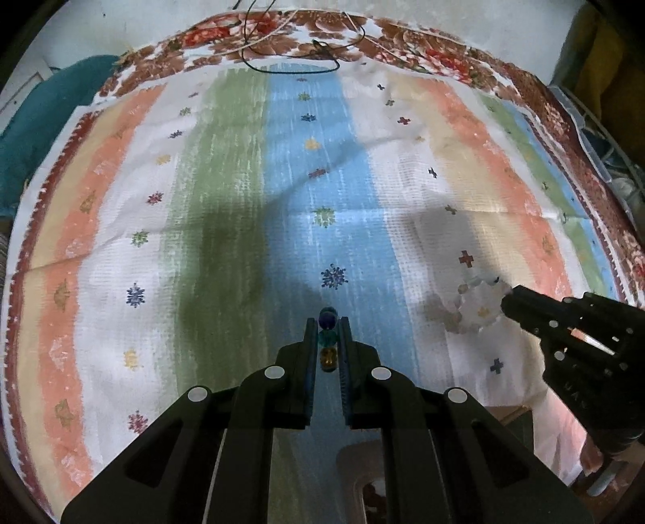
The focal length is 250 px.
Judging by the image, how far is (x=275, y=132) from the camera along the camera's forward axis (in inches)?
10.93

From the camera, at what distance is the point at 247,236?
8.55 inches

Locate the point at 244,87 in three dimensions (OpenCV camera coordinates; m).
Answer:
(-0.138, -0.300, 0.322)

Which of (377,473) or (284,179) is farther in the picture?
(284,179)

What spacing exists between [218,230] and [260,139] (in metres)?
0.14

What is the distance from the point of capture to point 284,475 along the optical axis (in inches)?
5.31

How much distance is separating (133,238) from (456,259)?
33.3 centimetres

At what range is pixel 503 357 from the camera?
7.45 inches

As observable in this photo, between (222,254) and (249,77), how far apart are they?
35.9cm

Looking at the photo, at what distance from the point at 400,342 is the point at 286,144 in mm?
249

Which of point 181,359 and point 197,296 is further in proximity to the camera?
point 197,296

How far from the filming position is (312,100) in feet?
1.03

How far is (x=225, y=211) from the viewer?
0.23 metres

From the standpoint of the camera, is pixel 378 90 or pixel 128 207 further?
pixel 378 90

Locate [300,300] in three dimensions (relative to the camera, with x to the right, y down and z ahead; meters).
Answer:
(-0.021, 0.028, 0.200)

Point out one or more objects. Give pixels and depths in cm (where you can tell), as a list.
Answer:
- black cord (296, 72)
- striped cloth (242, 202): 23.2 cm

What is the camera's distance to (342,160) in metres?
0.26

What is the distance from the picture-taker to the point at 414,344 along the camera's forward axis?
0.19 m
